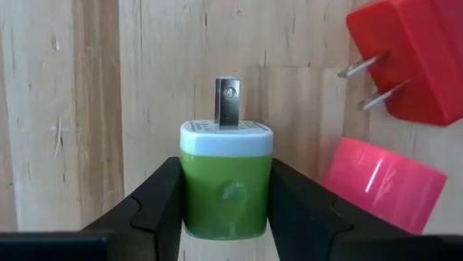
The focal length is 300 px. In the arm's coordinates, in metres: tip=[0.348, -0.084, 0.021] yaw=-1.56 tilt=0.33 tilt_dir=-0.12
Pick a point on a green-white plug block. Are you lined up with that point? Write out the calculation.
Green-white plug block: at (226, 177)
Going straight down, the gripper lands at: (223, 177)
Error right in the image ≈ -0.003 m
Error up in the image ≈ 0.005 m
Image right, in the arm's axes = (cos(yaw), sin(yaw)) = (cos(-1.56), sin(-1.56)) = (0.011, -1.000)
Image up, in the arm's axes = (-sin(yaw), cos(yaw)) = (1.000, 0.011)
Move = error right · image right + error up · image up = -0.003 · (0.011, -1.000) + 0.005 · (1.000, 0.011) = (0.005, 0.003) m
Goal = tip + move = (0.348, -0.084) + (0.005, 0.003) = (0.353, -0.081) m
Distance to move = √(0.005² + 0.003²) = 0.006 m
Lined up (within 0.02 m)? 0.006 < 0.02, so yes
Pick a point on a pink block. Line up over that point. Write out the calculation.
Pink block: at (381, 182)
Going straight down, the gripper lands at: (223, 177)
Error right in the image ≈ 0.046 m
Error up in the image ≈ 0.002 m
Image right, in the arm's axes = (cos(yaw), sin(yaw)) = (cos(-1.56), sin(-1.56)) = (0.011, -1.000)
Image up, in the arm's axes = (-sin(yaw), cos(yaw)) = (1.000, 0.011)
Move = error right · image right + error up · image up = 0.046 · (0.011, -1.000) + 0.002 · (1.000, 0.011) = (0.003, -0.046) m
Goal = tip + move = (0.348, -0.084) + (0.003, -0.046) = (0.351, -0.130) m
Distance to move = √(0.003² + (-0.046)²) = 0.046 m
Already lined up (within 0.02 m)? 0.046 ≥ 0.02, so no
